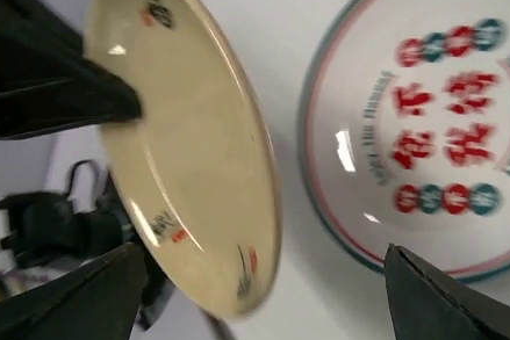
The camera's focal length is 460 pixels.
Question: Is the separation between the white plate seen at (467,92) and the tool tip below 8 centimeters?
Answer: No.

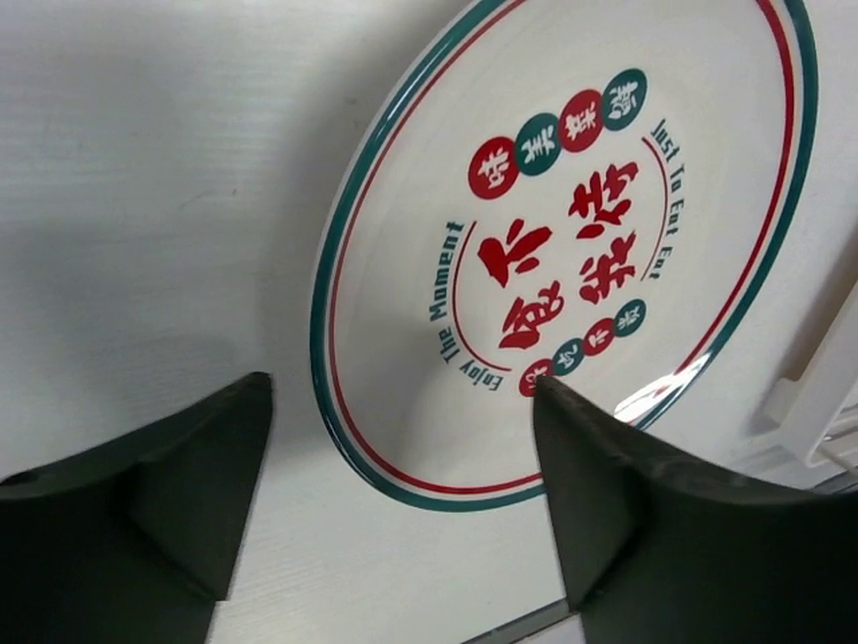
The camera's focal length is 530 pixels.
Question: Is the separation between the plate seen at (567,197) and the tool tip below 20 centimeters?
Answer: Yes.

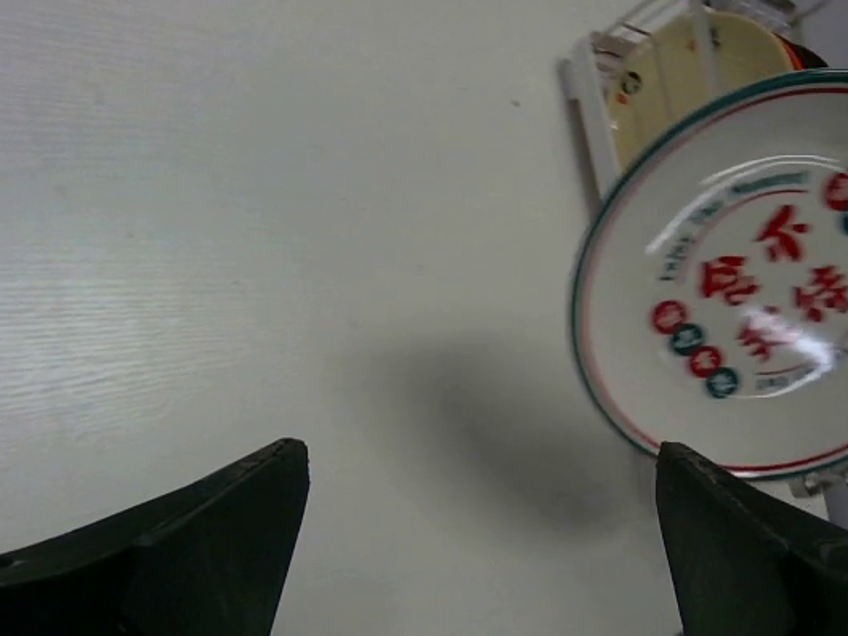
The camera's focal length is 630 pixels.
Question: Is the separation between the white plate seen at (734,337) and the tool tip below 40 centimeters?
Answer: Yes.

